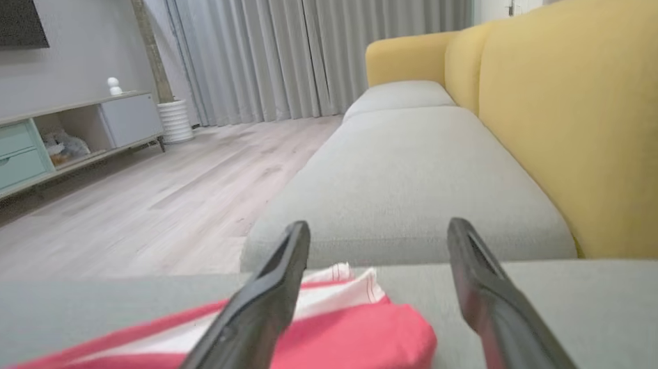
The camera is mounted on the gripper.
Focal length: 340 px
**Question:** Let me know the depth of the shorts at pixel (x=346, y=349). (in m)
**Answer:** 0.24

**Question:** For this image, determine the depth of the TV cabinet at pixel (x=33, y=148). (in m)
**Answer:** 2.05

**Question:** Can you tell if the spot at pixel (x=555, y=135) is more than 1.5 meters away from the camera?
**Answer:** no

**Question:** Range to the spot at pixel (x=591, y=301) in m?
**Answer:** 0.28

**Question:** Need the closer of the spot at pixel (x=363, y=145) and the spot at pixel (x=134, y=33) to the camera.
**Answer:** spot at pixel (x=363, y=145)

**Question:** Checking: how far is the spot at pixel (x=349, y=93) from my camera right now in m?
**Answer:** 3.59

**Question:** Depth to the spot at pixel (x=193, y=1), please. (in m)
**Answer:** 3.61

